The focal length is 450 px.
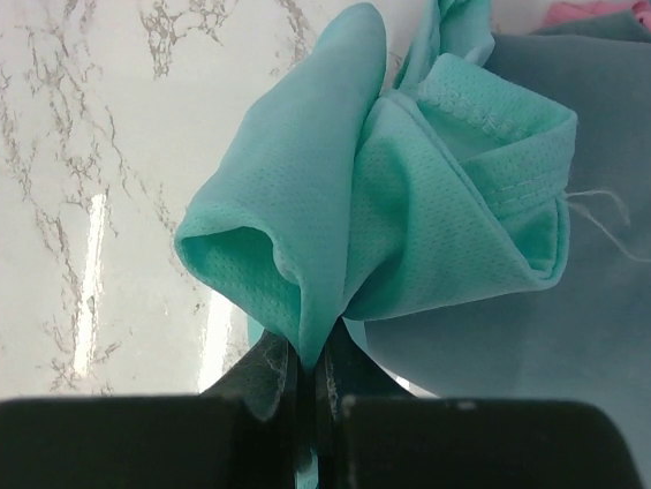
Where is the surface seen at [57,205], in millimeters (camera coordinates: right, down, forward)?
(-214, -31, 352)

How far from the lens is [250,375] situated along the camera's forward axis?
86mm

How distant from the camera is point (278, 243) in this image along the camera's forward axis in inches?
3.99

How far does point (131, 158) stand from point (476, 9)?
251mm

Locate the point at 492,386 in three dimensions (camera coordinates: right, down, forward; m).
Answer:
(0.083, 0.071, 0.224)

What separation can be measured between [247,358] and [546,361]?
0.165 m

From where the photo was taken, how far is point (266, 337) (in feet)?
0.362

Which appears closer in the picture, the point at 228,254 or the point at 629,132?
the point at 228,254

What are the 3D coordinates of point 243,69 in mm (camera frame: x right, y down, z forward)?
(-56, -120, 309)

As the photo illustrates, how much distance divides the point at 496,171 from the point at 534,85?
0.085m

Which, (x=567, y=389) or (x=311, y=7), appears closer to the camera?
(x=567, y=389)

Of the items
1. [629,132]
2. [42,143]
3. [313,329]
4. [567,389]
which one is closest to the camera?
[313,329]

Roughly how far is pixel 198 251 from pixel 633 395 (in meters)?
0.193

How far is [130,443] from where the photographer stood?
0.031 metres

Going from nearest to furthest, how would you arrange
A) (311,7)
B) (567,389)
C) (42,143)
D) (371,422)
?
(371,422)
(567,389)
(311,7)
(42,143)

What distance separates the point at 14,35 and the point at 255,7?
20.0 cm

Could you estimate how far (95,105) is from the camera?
0.336m

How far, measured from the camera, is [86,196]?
1.134ft

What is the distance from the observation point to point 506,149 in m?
0.139

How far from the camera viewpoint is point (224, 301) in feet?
1.083

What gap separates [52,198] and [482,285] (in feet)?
1.126

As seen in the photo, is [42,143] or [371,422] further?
[42,143]

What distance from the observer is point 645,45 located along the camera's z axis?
18.7 cm
